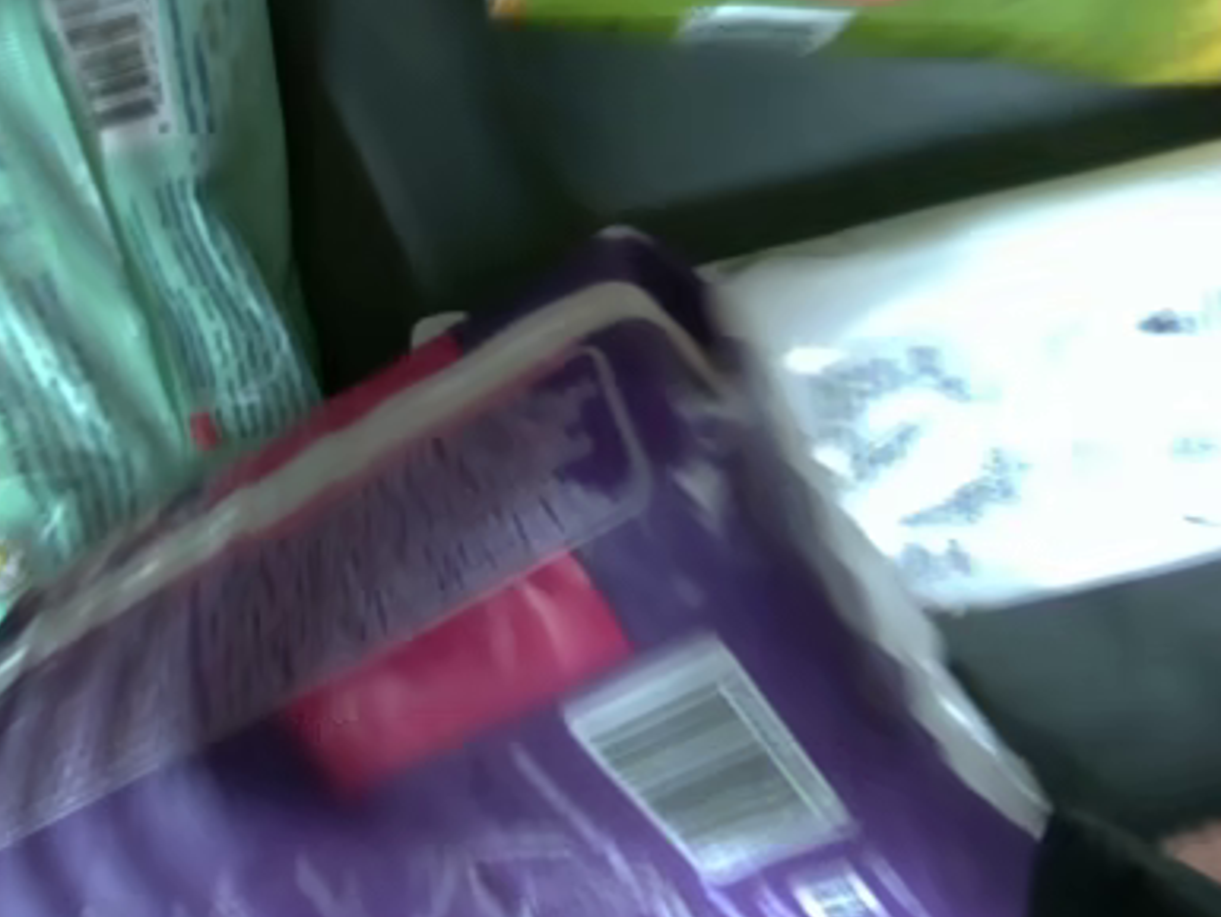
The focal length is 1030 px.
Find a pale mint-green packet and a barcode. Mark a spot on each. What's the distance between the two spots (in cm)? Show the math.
Pale mint-green packet: pixel (14, 74), depth ~ 15.0 cm
Barcode: pixel (677, 728), depth ~ 10.6 cm
Offset across the image ~ 12.3 cm
Depth offset = 15.0 - 10.6 = 4.4 cm
Straight-line distance = sqrt(offset across the image**2 + depth offset**2) = sqrt(12.3**2 + 4.4**2) = 13.1 cm
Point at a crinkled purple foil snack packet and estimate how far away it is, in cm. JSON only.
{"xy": [451, 775], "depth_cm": 11.0}
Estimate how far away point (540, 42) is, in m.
0.161
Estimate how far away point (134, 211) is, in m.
0.157
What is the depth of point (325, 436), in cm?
12.7
